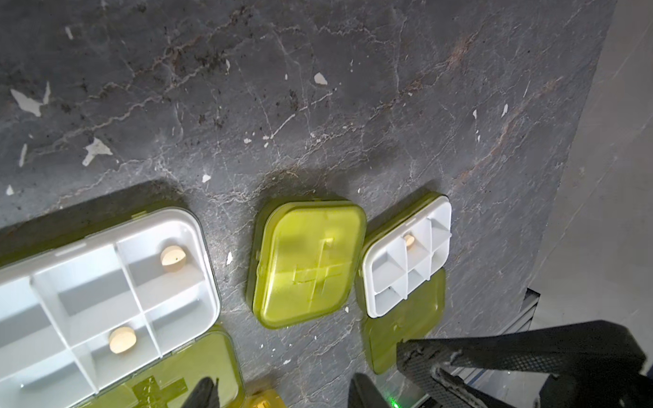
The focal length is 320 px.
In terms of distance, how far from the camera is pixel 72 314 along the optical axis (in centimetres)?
11.1

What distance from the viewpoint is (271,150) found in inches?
6.46

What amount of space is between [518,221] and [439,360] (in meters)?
0.330

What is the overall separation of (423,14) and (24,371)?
0.840ft

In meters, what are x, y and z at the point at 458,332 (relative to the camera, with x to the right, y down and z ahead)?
(0.159, 0.149, 0.413)

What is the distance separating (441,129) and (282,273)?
0.533 feet

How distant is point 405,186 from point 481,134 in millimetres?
96

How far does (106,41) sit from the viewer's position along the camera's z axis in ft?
0.347

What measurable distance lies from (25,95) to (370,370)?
1.018 feet

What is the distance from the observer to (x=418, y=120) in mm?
233

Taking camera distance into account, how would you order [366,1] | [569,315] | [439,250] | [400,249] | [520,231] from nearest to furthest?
[366,1] < [400,249] < [439,250] < [520,231] < [569,315]

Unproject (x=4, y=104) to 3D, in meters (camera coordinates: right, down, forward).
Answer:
(-0.106, -0.031, 0.092)

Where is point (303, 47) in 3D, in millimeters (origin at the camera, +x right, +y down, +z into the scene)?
(-12, -71, 158)

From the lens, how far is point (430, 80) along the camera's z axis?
0.228 metres

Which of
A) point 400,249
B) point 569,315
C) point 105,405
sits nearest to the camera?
point 105,405

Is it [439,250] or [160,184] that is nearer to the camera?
[160,184]

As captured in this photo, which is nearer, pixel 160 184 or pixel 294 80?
pixel 160 184

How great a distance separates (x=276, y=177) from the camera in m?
0.171

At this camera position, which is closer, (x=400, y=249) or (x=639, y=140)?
(x=400, y=249)

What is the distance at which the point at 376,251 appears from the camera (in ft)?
0.740

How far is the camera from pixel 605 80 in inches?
17.58

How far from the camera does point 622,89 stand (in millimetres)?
439

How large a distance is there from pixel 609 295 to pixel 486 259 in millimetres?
246
